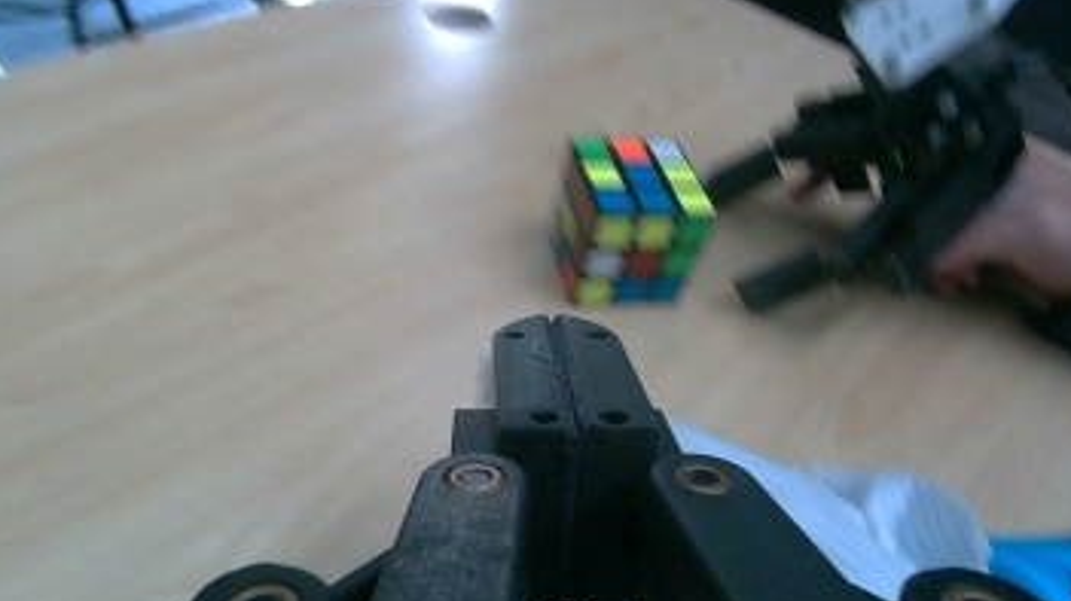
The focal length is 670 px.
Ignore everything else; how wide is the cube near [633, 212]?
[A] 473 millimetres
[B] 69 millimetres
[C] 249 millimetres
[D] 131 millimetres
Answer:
[B] 69 millimetres
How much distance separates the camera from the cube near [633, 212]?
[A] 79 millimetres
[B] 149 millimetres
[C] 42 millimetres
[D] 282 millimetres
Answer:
[D] 282 millimetres
